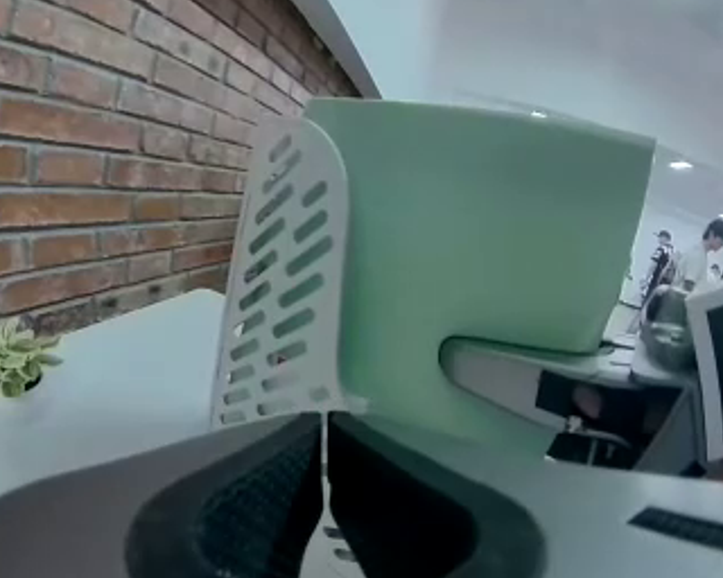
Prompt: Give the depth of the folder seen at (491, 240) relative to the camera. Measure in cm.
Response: 17.6

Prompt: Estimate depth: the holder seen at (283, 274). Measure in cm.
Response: 23.1

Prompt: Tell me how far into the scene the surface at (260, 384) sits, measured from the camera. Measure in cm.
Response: 25.6

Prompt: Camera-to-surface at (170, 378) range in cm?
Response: 38.1

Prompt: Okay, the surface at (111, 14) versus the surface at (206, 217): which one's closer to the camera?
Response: surface at (111, 14)

